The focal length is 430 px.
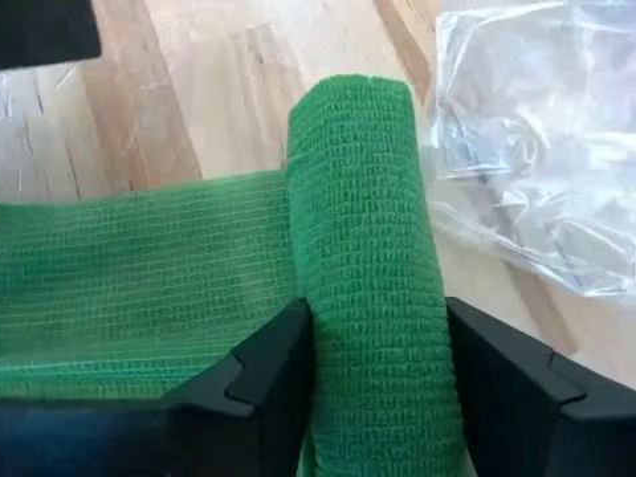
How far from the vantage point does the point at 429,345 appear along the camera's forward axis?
8.5 cm

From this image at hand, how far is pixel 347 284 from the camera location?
0.291ft

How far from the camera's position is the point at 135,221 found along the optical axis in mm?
120

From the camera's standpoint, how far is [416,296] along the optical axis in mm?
87

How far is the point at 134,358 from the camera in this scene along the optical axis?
10.9cm

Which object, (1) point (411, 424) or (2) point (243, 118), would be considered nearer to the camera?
(1) point (411, 424)

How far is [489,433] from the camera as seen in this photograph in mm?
75

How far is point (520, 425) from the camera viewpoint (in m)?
0.07

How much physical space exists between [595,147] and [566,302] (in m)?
0.05

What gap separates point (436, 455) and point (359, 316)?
29mm

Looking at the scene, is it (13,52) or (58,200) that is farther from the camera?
(58,200)

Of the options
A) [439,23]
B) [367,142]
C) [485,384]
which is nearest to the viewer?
[485,384]

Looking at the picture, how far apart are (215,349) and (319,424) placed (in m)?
0.04

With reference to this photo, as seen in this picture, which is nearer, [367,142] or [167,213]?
[367,142]

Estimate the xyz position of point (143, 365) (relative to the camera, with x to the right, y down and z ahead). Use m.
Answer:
(-0.044, 0.032, 0.109)

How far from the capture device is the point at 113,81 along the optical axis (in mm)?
133

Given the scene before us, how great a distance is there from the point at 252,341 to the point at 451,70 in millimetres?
107

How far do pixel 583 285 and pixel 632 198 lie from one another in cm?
3.6

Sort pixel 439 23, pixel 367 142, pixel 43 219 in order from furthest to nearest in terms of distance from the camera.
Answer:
1. pixel 439 23
2. pixel 43 219
3. pixel 367 142

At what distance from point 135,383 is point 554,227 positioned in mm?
122

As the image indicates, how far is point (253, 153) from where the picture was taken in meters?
0.13

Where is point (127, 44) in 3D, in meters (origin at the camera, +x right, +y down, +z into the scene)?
(-0.060, -0.061, 0.137)

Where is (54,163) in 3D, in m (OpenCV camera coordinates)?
(-0.075, -0.021, 0.124)
